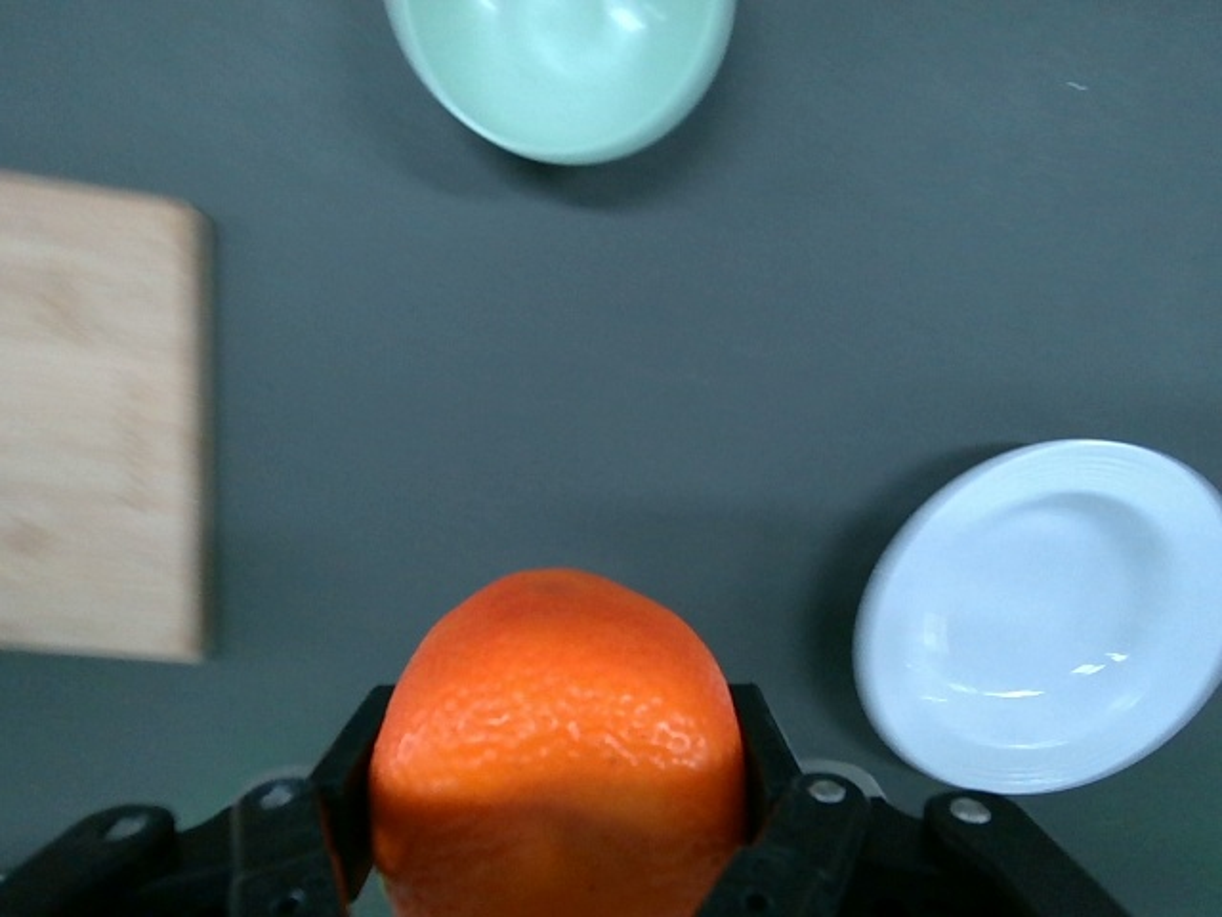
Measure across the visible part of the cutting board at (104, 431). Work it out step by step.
Real size ≈ 24.2 cm
Edges: (104, 190), (104, 654)
Size in pixels = 654 − 190 = 464 px
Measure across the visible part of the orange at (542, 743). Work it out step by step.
Real size ≈ 6.3 cm
Edges: (377, 743), (739, 743)
Size in pixels = 739 − 377 = 362 px
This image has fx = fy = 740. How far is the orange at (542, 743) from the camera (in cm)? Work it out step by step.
Distance = focal length × real size ÷ size in pixels = 740 × 6.3 ÷ 362 = 12.9 cm
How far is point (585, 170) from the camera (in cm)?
36.1
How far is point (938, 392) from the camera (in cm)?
40.4
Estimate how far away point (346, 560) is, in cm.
40.6
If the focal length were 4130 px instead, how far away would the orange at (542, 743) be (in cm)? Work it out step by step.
Distance = focal length × real size ÷ size in pixels = 4130 × 6.3 ÷ 362 = 71.9 cm
